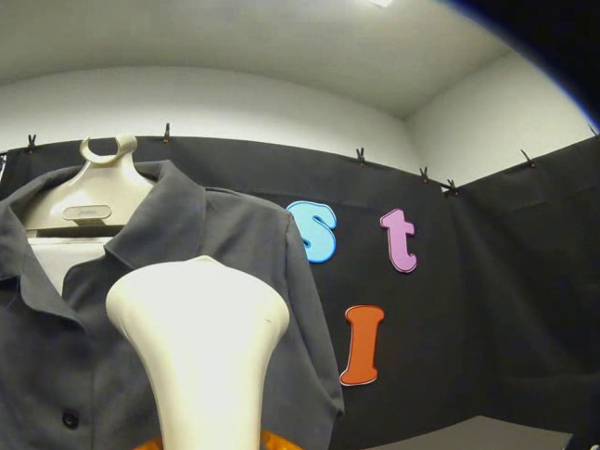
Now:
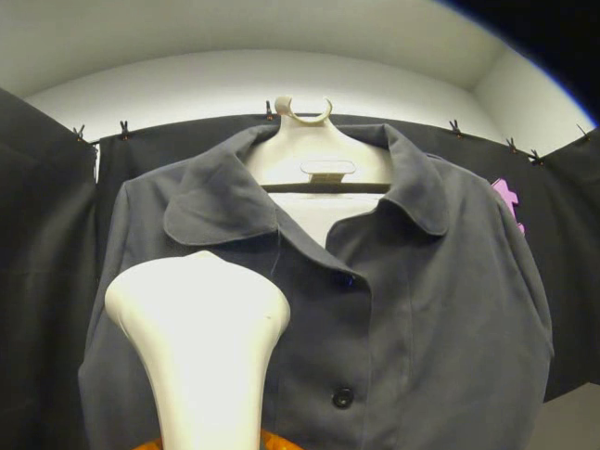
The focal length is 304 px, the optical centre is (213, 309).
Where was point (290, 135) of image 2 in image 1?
[83, 177]
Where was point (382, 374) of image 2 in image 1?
[105, 404]
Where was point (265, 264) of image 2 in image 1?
[12, 303]
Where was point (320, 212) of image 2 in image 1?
[64, 257]
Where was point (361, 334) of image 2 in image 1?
[82, 368]
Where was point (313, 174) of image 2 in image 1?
[74, 220]
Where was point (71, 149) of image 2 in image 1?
out of view
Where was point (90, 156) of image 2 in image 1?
out of view
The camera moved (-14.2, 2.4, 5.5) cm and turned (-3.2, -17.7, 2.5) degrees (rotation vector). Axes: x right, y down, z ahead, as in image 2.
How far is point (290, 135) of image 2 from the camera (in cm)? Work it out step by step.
In image 1: (83, 177)
Lens distortion: too large to triangulate
Estimated depth ≈ 26.6 cm
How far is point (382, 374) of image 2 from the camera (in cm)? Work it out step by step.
In image 1: (105, 404)
Lens distortion: too large to triangulate
Estimated depth ≈ 19.7 cm
